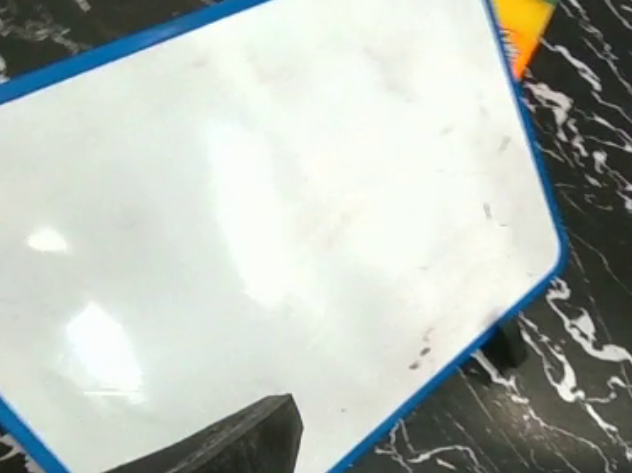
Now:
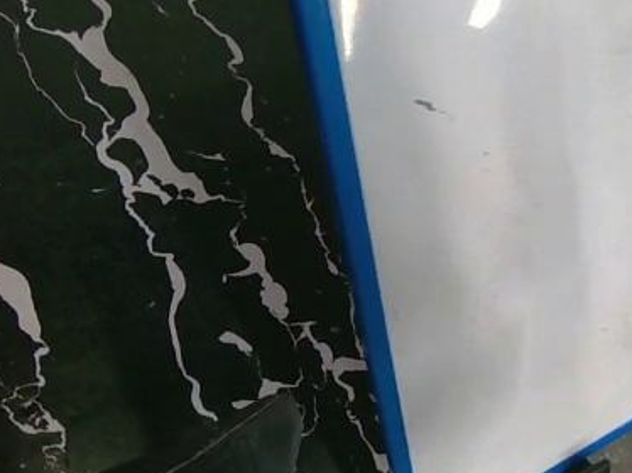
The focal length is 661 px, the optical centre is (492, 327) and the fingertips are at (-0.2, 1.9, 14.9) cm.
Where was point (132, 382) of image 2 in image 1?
out of view
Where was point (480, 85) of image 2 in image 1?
[25, 275]
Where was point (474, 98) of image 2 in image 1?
[24, 284]
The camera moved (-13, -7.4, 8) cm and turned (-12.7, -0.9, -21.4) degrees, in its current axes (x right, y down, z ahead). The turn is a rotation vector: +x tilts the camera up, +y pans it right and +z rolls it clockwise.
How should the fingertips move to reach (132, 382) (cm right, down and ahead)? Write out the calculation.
In image 1: out of view, so can't triangulate
Depth by eye ~ 20.7 cm
Right of the camera = (x - centre x) * depth / focal length = (132 - 492) * 20.7 / 661 = -11.3 cm
Down from the camera = (y - centre y) * depth / focal length = (382 - 327) * 20.7 / 661 = 1.7 cm
From the fingertips = (right, down, depth) - fingertips = (-11.3, 1.7, 20.7) - (-0.2, 1.9, 14.9) = (-11.1, -0.2, 5.8) cm
Is that point where the fingertips would close? no
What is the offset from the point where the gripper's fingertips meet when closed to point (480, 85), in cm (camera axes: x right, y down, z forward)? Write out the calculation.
In image 1: (25, 275)
Lens distortion: small
With the camera's turn undone = (25, 275) rotated by (12.7, 0.9, 21.4) degrees = (89, -53)
Parallax in x = 89 - 480 = -391 px
Pixels from centre = 89 - 492 = -403 px
Depth = (focal length * move right - pixels from centre * move ahead) / parallax = (661 * (-13) - (-403) * 8) / (-391) = (-8593 - (-3224)) / (-391) = -5369 / (-391) = 13.7 cm
Right of the camera = (x - centre x) * depth / focal length = (480 - 492) * 13.7 / 661 = -0.2 cm
Down from the camera = (y - centre y) * depth / focal length = (85 - 327) * 13.7 / 661 = -5.0 cm
From the fingertips = (right, down, depth) - fingertips = (-0.2, -5.0, 13.7) - (-0.2, 1.9, 14.9) = (0.0, -6.9, -1.2) cm
Is that point where the fingertips would close? no
